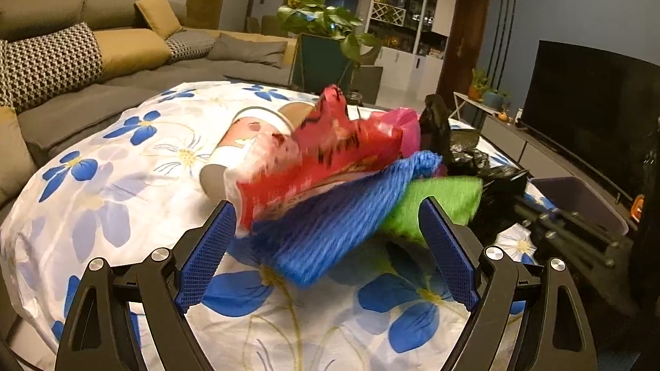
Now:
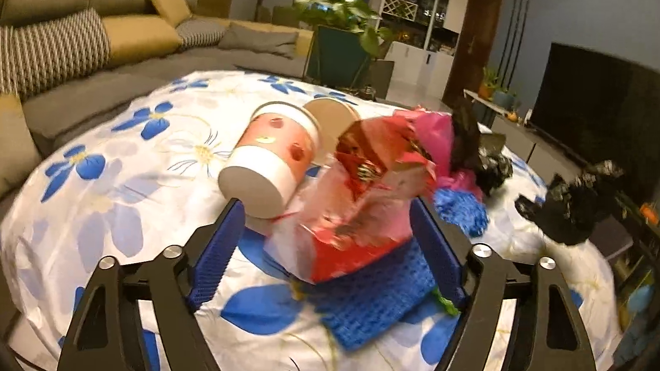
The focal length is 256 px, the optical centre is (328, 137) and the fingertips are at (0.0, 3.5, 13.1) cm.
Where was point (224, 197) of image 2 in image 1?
[206, 195]
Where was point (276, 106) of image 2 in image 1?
[254, 111]
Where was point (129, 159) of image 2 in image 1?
[120, 162]
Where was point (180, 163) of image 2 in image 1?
[165, 165]
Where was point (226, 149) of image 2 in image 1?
[207, 152]
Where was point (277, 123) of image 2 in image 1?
[255, 126]
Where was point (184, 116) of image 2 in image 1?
[170, 123]
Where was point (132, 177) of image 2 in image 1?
[122, 178]
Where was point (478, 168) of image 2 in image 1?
[450, 162]
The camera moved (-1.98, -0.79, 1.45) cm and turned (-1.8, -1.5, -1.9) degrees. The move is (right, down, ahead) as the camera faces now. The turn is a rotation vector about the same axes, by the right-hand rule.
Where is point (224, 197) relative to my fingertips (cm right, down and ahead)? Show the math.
In image 1: (206, 195)
Lens distortion: too large to triangulate
Depth ~ 18.3 cm
Right of the camera ~ -8.1 cm
Down from the camera ~ 4.7 cm
Offset = (right, down, depth) - fingertips = (-8.1, 4.7, 18.3) - (0.0, 3.5, 13.1) = (-8.1, 1.2, 5.2) cm
If I closed now, would that point be between the fingertips? no
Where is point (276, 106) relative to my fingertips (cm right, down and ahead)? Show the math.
In image 1: (254, 111)
Lens distortion: too large to triangulate
Depth ~ 21.0 cm
Right of the camera = (x - centre x) * depth / focal length = (276 - 328) * 21.0 / 256 = -4.3 cm
Down from the camera = (y - centre y) * depth / focal length = (106 - 137) * 21.0 / 256 = -2.5 cm
Offset = (right, down, depth) - fingertips = (-4.3, -2.5, 21.0) - (0.0, 3.5, 13.1) = (-4.3, -6.0, 7.9) cm
If I closed now, would that point be between the fingertips? no
